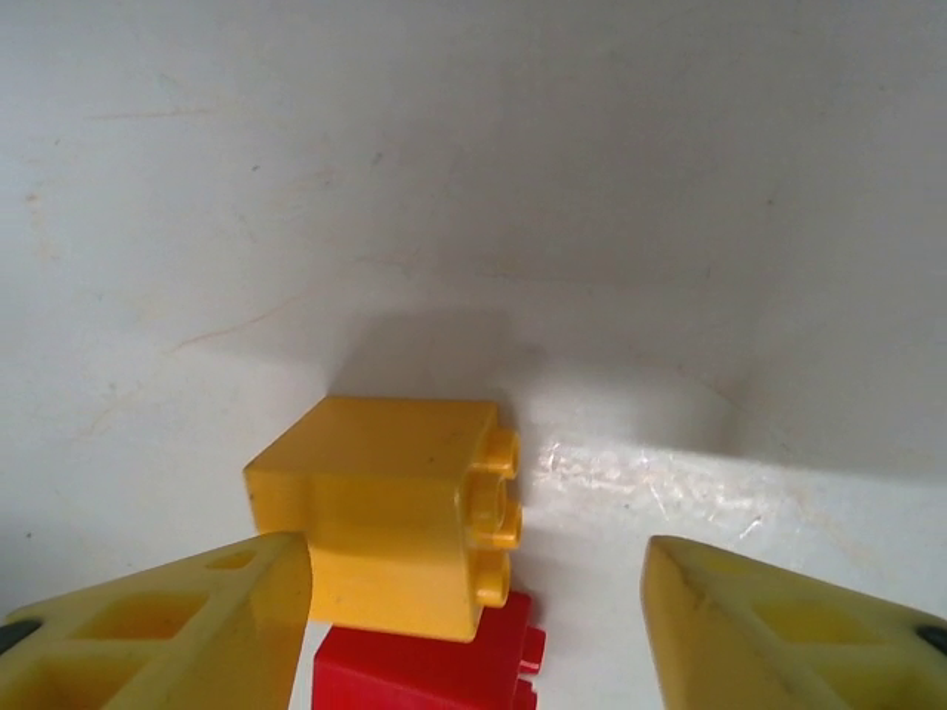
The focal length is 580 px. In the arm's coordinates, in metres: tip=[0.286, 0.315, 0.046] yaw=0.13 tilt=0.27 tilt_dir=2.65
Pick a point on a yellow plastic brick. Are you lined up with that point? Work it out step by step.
Yellow plastic brick: at (392, 484)
Where the gripper would land: (482, 554)
Offset right in the image ~ -0.013 m
Offset up in the image ~ 0.013 m
Image right, in the arm's axes = (cos(yaw), sin(yaw)) = (cos(0.13), sin(0.13)) = (0.992, 0.130)
Image up, in the arm's axes = (-sin(yaw), cos(yaw)) = (-0.130, 0.992)
Move = offset right * image right + offset up * image up = -0.013 * (0.992, 0.130) + 0.013 * (-0.130, 0.992) = (-0.015, 0.011) m
Goal = tip + move = (0.286, 0.315) + (-0.015, 0.011) = (0.271, 0.326) m
Distance to move = sqrt((-0.015)**2 + 0.011**2) = 0.019 m
Lined up (within 0.02 m)? 0.019 < 0.02, so yes
